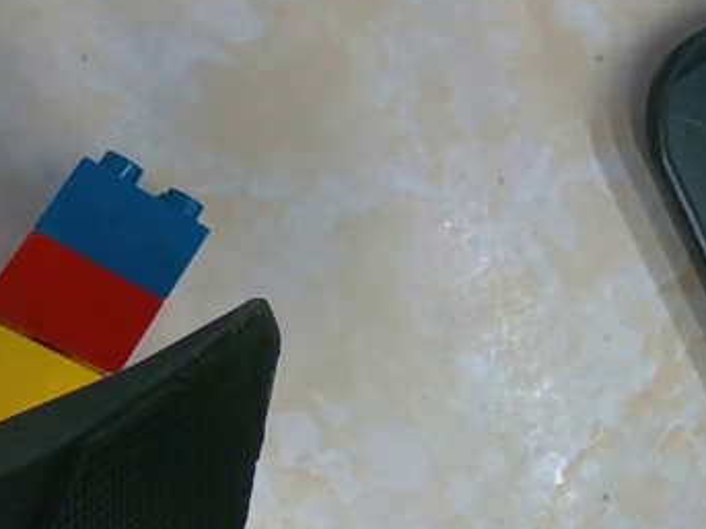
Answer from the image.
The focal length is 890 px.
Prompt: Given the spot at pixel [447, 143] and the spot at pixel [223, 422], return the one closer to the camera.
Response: the spot at pixel [223, 422]

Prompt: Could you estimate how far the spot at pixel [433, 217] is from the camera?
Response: around 30.4 centimeters

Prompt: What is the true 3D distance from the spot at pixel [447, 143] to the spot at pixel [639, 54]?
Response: around 9.0 centimeters

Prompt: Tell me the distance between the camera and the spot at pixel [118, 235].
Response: around 21.4 centimeters

